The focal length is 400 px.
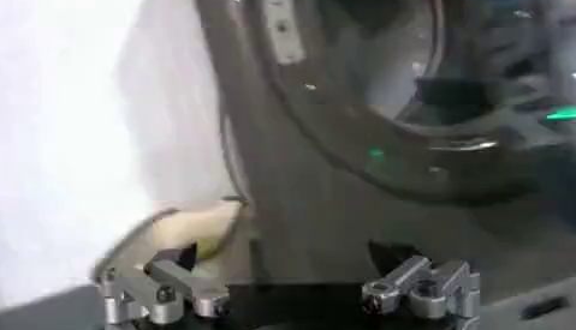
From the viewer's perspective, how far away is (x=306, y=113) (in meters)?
0.489

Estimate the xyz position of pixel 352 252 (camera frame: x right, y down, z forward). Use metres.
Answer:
(0.087, 0.118, 0.543)

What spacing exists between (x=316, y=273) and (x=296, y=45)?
299 millimetres

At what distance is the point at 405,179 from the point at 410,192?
0.070 feet

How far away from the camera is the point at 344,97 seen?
50.0cm

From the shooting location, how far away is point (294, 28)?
0.459 metres

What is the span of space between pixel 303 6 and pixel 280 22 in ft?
0.110

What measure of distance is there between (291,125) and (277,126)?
0.059 ft

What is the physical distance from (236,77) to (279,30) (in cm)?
7.5

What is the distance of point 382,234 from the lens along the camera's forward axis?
1.782 feet

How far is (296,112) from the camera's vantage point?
1.597 ft

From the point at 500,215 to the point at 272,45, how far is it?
0.394 m

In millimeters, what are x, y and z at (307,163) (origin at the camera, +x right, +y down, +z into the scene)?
(24, -2, 506)

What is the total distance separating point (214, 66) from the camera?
1.574ft

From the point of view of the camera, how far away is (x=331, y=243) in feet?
1.754

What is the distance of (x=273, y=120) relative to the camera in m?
0.488

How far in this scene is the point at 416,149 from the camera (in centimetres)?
52.1

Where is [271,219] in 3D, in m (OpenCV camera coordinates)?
(-0.023, 0.070, 0.520)
